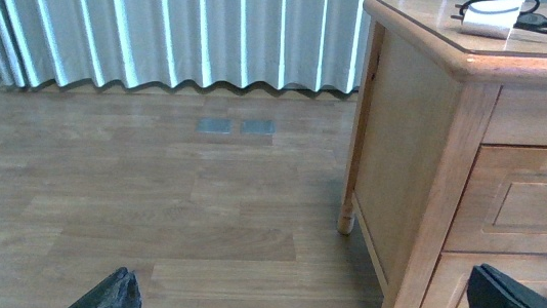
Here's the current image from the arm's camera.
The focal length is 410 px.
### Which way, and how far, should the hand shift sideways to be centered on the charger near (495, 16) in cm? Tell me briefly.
23.6 cm to the right.

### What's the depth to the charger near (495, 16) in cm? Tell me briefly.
Maybe 42.2 cm.

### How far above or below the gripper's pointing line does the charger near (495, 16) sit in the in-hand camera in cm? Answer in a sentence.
It's 2.2 cm up.

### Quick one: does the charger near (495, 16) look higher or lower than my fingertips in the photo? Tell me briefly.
The charger near (495, 16) is higher in the photo.

